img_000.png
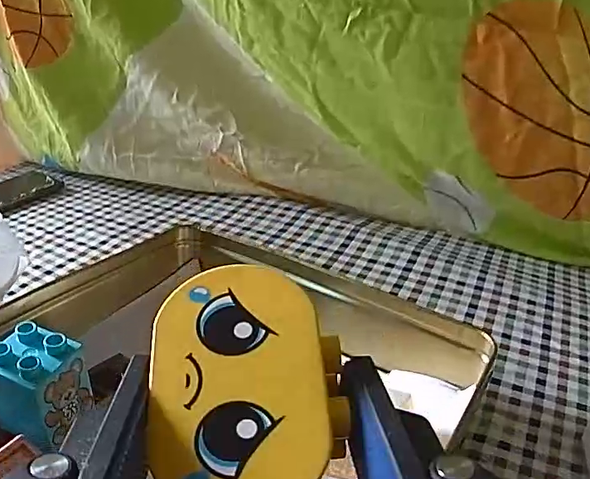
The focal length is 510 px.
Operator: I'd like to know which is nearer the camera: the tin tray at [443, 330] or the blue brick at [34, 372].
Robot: blue brick
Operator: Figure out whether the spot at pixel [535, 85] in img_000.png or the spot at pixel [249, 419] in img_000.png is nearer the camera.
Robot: spot at pixel [249, 419] in img_000.png
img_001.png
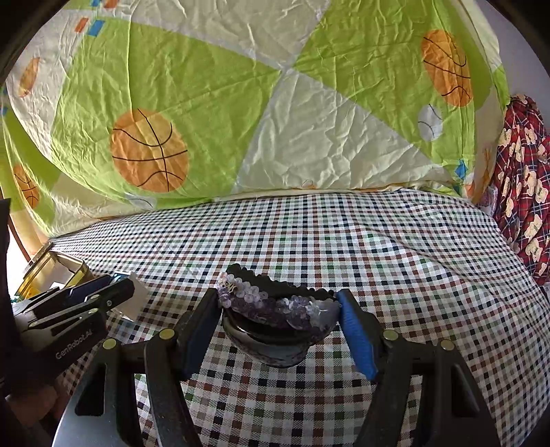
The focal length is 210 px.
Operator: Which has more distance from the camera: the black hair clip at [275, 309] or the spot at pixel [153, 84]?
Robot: spot at pixel [153, 84]
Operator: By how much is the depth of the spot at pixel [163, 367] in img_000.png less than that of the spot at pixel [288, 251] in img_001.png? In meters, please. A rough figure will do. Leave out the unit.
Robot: 0.14
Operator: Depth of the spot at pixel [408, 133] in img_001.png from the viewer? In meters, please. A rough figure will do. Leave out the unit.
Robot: 0.27
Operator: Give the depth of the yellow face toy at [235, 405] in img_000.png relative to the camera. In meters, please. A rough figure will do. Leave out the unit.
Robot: 0.10
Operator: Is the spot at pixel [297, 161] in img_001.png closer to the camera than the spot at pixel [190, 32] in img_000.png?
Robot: yes
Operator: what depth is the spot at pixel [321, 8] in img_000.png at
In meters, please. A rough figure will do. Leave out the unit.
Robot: 0.36
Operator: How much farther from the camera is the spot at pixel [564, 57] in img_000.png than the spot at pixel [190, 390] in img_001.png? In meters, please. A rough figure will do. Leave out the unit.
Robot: 0.19
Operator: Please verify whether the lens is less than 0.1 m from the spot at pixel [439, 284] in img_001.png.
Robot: no
